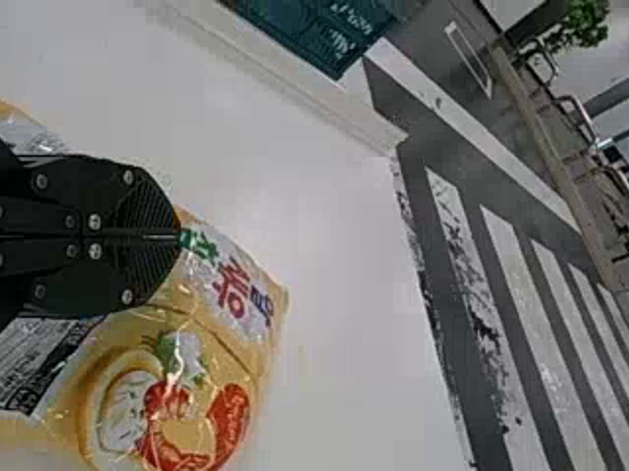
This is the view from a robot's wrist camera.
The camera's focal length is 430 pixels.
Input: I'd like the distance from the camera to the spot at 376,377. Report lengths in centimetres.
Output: 40.4 centimetres
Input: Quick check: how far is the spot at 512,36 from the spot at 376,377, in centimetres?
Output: 1064.9 centimetres
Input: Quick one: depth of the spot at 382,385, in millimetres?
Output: 405 millimetres
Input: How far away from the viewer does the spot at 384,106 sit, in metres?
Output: 2.817 metres
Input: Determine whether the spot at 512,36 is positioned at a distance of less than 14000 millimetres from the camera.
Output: yes
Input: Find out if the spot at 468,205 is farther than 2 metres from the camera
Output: yes
